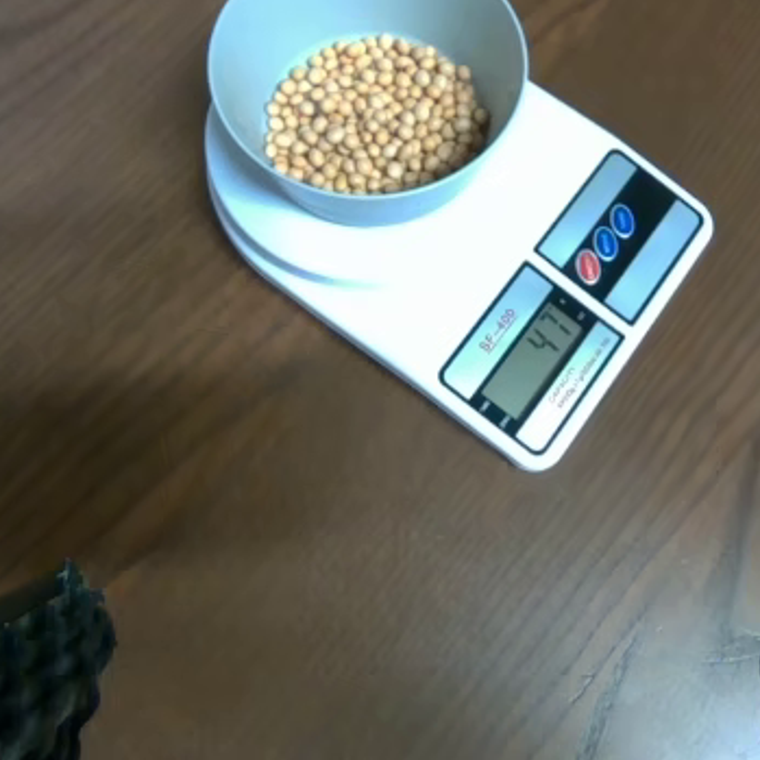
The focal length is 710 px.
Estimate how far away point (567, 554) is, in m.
0.300
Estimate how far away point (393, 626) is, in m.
0.288
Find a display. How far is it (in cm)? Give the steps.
Location: (536, 356)
Endpoints: (500, 406), (567, 314)
Span in the image = sqrt((567 - 500)^2 + (406 - 314)^2) = 114 px
Actual span ≈ 5.1 cm
Distance from the camera = focal length * actual span / span in the image = 710 * 5.1 / 114 = 31.8 cm
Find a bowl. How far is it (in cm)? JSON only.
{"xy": [286, 14], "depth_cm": 29.2}
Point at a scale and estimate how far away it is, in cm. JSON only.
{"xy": [497, 297], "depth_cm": 30.8}
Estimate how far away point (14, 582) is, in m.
0.285
